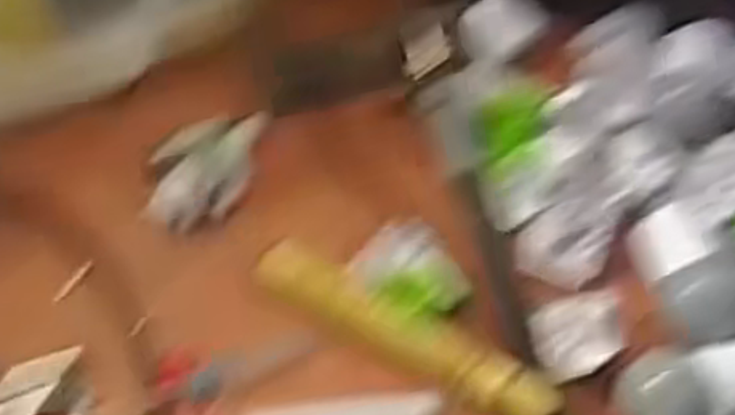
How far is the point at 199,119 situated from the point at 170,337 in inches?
4.10

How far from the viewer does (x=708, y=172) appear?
0.501m

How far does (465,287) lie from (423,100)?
0.095 m

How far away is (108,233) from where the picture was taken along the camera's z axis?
20.44 inches

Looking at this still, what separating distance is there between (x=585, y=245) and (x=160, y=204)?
187 millimetres

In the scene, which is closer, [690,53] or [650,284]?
[650,284]

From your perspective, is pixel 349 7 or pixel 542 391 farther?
pixel 349 7

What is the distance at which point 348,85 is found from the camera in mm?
546

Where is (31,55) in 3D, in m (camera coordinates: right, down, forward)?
(-0.143, -0.064, 0.501)

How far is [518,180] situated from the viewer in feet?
1.761

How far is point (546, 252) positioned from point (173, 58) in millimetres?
194

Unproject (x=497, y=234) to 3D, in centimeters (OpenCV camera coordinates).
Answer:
(5.7, 1.2, 52.2)

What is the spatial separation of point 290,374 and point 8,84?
172 millimetres

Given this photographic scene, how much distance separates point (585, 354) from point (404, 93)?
145 mm

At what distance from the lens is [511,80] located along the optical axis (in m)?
0.571

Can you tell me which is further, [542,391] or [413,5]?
[413,5]

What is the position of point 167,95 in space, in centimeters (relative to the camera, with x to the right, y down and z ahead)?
(-9.3, -5.2, 54.6)

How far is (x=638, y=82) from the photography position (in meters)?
0.565

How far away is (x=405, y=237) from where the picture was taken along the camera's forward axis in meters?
0.506

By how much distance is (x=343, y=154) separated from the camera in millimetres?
526

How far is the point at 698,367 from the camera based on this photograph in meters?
0.468
